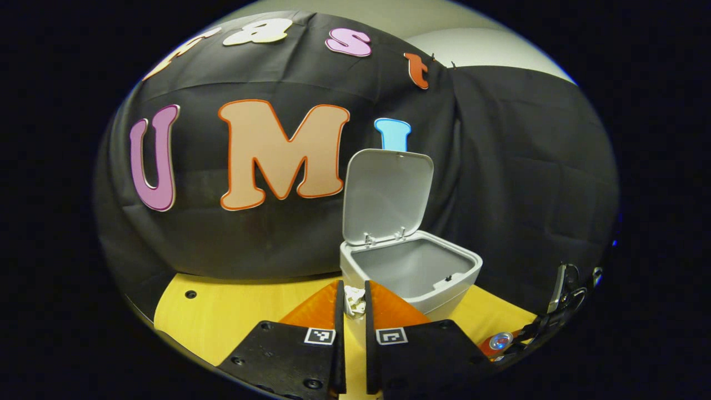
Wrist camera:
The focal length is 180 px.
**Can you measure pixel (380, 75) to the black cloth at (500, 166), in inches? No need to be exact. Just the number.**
22

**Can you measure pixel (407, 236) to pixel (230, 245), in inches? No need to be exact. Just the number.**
17

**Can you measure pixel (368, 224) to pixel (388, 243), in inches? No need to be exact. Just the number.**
2

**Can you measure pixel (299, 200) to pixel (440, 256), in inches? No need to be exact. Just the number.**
14

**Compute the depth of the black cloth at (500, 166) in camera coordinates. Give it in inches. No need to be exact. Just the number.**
19

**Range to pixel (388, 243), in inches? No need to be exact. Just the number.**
13

